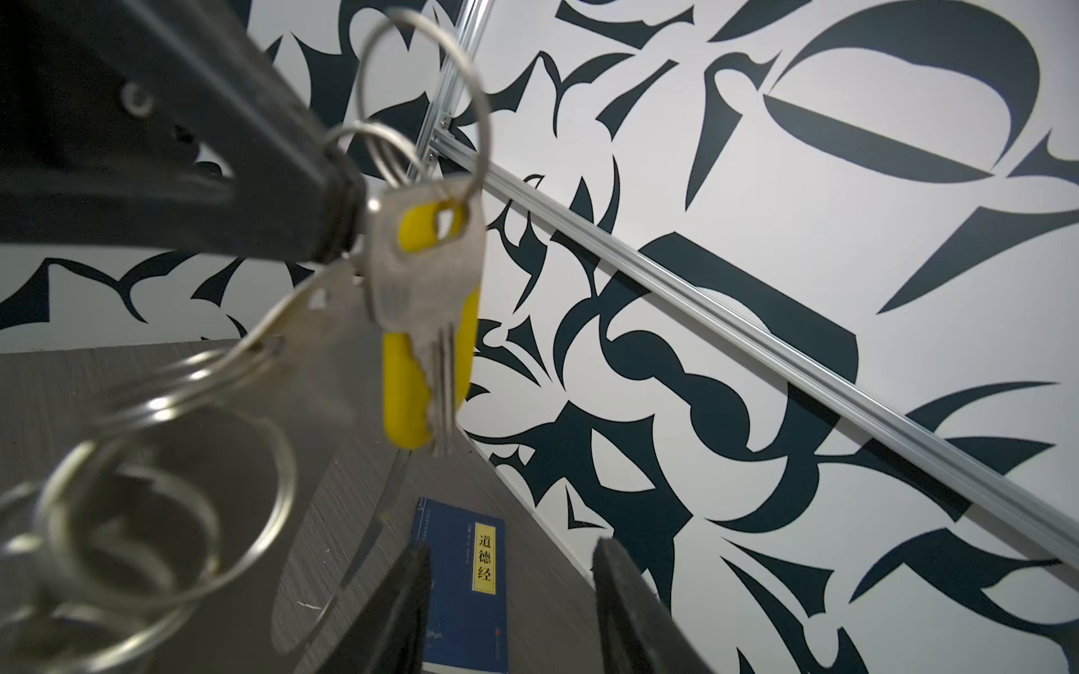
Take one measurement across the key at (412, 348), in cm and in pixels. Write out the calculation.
Physical size ≈ 4.5 cm
Endpoints: (403, 446), (430, 181)
Size in the image = √((430 − 403)² + (446 − 181)²) = 266 px
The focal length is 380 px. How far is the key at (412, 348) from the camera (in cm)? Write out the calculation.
Distance from the camera = focal length × physical size ÷ size in the image = 380 × 4.5 ÷ 266 = 6.4 cm
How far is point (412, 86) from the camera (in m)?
0.673
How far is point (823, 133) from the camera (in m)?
0.414
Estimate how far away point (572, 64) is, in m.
0.576
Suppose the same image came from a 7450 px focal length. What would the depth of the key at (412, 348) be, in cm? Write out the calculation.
Distance from the camera = focal length × physical size ÷ size in the image = 7450 × 4.5 ÷ 266 = 126.0 cm
